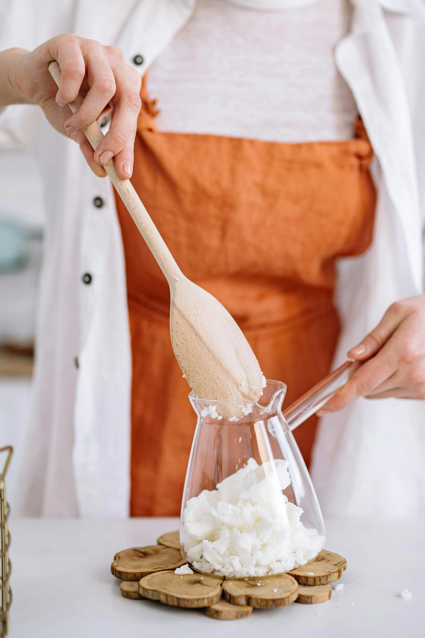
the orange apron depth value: 92 cm
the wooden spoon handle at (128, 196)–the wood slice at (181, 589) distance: 28 cm
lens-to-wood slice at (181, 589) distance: 61 cm
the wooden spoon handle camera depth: 66 cm
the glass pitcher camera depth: 62 cm
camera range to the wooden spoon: 66 cm
